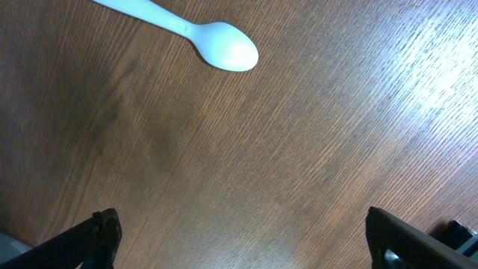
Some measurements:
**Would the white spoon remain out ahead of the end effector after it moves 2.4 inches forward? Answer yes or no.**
yes

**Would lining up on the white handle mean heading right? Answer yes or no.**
no

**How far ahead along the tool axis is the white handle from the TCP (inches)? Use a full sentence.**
For the fingertips to be even with the white handle, the arm must advance 5.7 inches.

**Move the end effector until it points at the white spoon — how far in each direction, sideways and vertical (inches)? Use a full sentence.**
To face the white spoon head-on, the hand should translate 0.3 inches to the left and 2.1 inches up.

